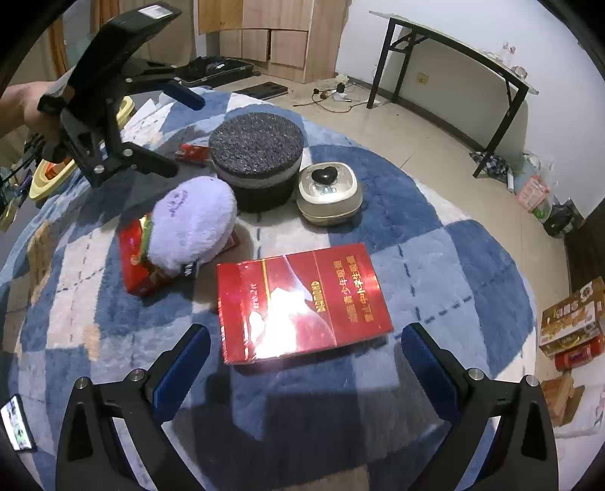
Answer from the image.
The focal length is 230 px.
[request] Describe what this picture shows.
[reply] A wrist or gripper camera looks down on a table with a blue and white checked cloth holding several small items, while a hand holds another black gripper at the left and a room is visible behind.
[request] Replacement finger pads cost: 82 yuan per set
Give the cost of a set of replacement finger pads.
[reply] 82 yuan
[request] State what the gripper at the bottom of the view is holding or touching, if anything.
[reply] Its jaws are open and it isn't holding anything.
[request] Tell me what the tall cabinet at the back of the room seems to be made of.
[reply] Light-coloured wood
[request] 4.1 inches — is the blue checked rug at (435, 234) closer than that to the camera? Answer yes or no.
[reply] no
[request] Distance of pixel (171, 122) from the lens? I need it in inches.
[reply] approx. 10.3 inches
